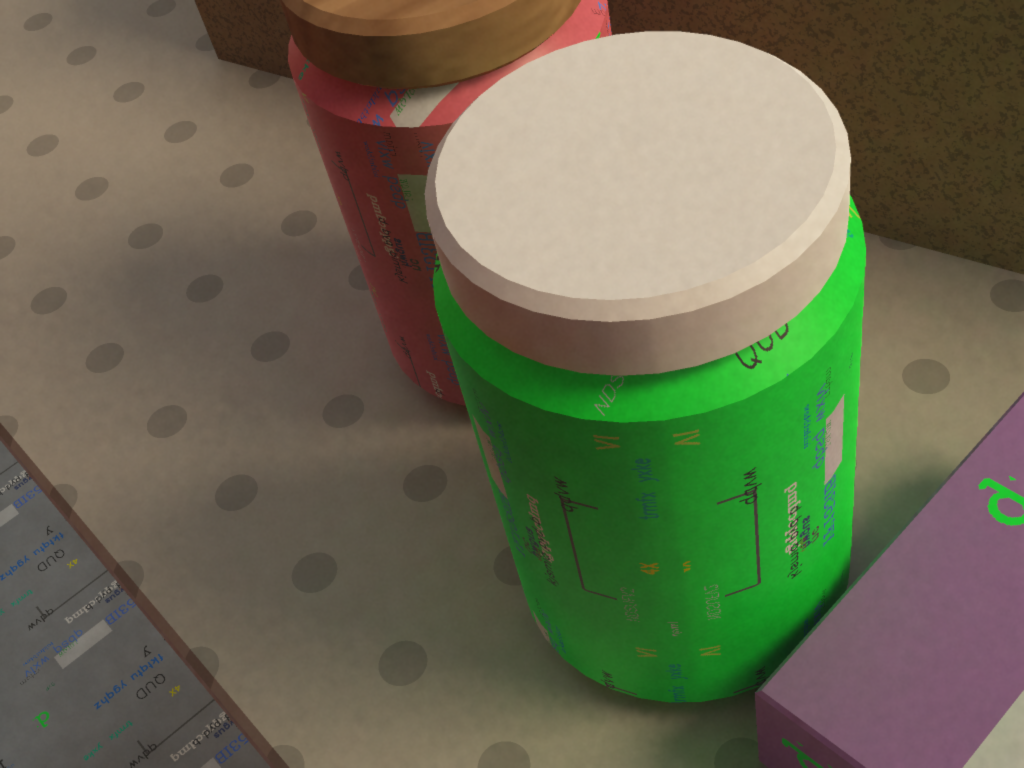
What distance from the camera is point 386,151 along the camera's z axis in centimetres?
24.7

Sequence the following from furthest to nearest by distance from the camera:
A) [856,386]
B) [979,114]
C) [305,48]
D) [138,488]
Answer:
1. [138,488]
2. [979,114]
3. [305,48]
4. [856,386]

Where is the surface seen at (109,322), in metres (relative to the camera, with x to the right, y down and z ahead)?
(-0.107, -0.016, 0.352)

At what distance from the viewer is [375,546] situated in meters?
0.291

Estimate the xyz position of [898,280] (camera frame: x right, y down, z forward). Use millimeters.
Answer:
(92, -25, 315)

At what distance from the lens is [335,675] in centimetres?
27.2

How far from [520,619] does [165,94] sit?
0.227m

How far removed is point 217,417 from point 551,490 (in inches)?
5.58

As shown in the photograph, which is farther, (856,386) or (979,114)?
(979,114)

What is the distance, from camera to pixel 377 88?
24.2 cm

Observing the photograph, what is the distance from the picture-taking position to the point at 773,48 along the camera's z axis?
0.982 feet

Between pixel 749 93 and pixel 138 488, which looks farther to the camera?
pixel 138 488

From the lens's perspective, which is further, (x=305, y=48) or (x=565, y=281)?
(x=305, y=48)

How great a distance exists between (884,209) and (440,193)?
0.161 metres

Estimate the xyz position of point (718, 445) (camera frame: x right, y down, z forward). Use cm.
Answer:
(3.0, 0.9, 18.9)

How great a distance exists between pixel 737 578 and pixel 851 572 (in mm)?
59

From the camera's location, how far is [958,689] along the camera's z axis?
0.218 m

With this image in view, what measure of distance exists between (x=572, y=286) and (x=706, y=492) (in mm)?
42

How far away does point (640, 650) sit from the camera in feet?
0.774

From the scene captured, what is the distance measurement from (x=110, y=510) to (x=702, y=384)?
17.8 centimetres

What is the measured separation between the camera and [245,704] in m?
0.271

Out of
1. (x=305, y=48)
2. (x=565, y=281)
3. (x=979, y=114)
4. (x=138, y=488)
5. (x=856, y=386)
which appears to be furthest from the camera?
(x=138, y=488)

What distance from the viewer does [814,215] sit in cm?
17.6
